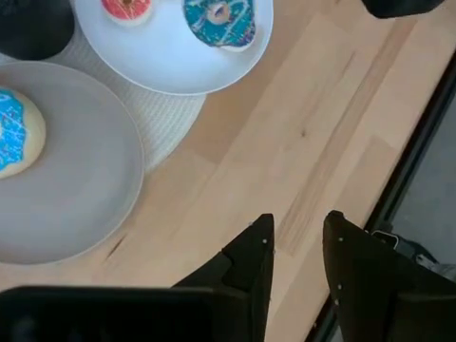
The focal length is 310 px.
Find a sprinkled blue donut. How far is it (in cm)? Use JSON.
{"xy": [232, 32], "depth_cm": 32.4}
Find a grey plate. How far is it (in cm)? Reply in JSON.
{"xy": [33, 218], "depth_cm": 28.9}
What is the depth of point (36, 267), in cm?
29.2
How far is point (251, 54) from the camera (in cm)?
33.4
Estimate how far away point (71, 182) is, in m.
0.299
